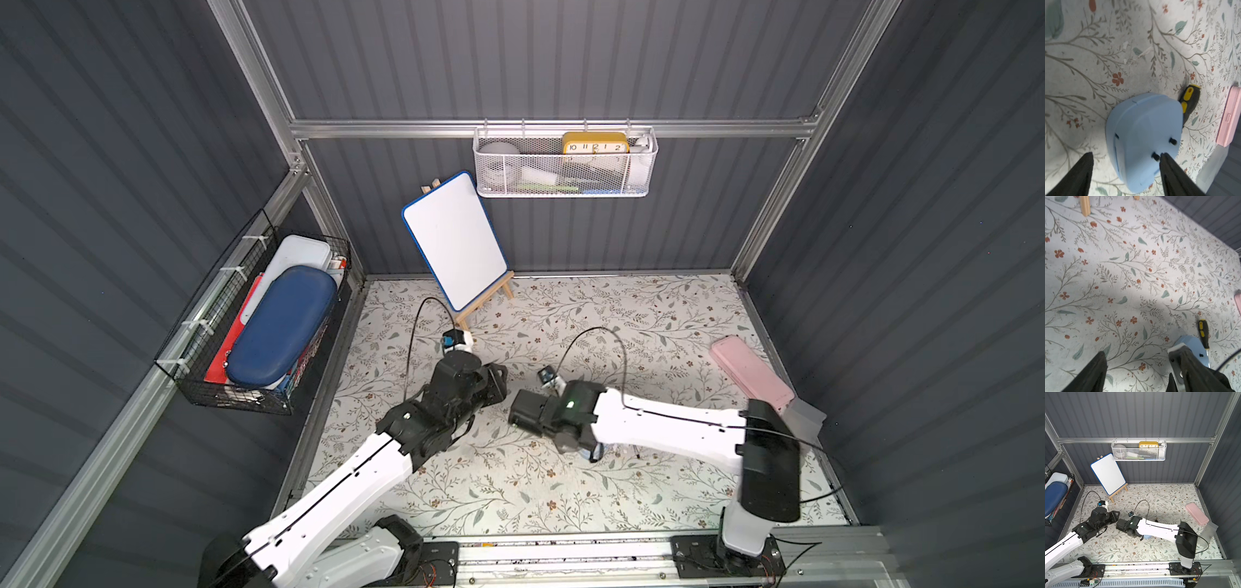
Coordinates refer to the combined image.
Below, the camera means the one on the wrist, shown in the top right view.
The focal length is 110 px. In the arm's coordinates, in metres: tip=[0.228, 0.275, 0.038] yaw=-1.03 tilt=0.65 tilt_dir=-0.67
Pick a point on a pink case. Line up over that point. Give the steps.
Pink case: at (1232, 117)
Where the gripper would land: (1126, 156)
Offset right in the image ≈ 0.430 m
Offset up in the image ≈ -0.078 m (measured parallel to the ground, though from here the point appears above the landing spot)
Image right, in the arm's axes = (cos(yaw), sin(yaw)) = (cos(-1.03), sin(-1.03)) = (0.515, -0.857)
Image up, in the arm's axes = (-sin(yaw), cos(yaw)) = (0.857, 0.515)
Move = offset right × image right + offset up × image up = 0.430 × (0.515, -0.857) + (-0.078) × (0.857, 0.515) = (0.155, -0.409) m
New position = tip + move = (0.228, 0.275) + (0.155, -0.409) = (0.383, -0.134) m
Length of the move = √(0.155² + (-0.409)²) = 0.437 m
Lined up already (within 0.02 m)? 0.437 ≥ 0.02, so no
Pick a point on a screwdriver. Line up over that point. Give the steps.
Screwdriver: at (1188, 98)
Where the gripper would land: (1126, 156)
Offset right in the image ≈ 0.140 m
Offset up in the image ≈ 0.024 m
Image right, in the arm's axes = (cos(yaw), sin(yaw)) = (cos(-1.03), sin(-1.03)) = (0.515, -0.857)
Image up, in the arm's axes = (-sin(yaw), cos(yaw)) = (0.857, 0.515)
Move = offset right × image right + offset up × image up = 0.140 × (0.515, -0.857) + 0.024 × (0.857, 0.515) = (0.093, -0.108) m
New position = tip + move = (0.228, 0.275) + (0.093, -0.108) = (0.321, 0.167) m
Length of the move = √(0.093² + (-0.108)²) = 0.143 m
Lined up already (within 0.02 m)? 0.143 ≥ 0.02, so no
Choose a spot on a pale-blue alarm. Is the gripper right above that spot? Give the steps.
Pale-blue alarm: at (1143, 129)
Where the gripper would land: (1126, 156)
Offset right in the image ≈ 0.018 m
Offset up in the image ≈ 0.020 m
Image right, in the arm's axes = (cos(yaw), sin(yaw)) = (cos(-1.03), sin(-1.03)) = (0.515, -0.857)
Image up, in the arm's axes = (-sin(yaw), cos(yaw)) = (0.857, 0.515)
Move = offset right × image right + offset up × image up = 0.018 × (0.515, -0.857) + 0.020 × (0.857, 0.515) = (0.026, -0.005) m
New position = tip + move = (0.228, 0.275) + (0.026, -0.005) = (0.254, 0.270) m
Length of the move = √(0.026² + (-0.005)²) = 0.026 m
Lined up (within 0.02 m)? 0.026 ≥ 0.02, so no
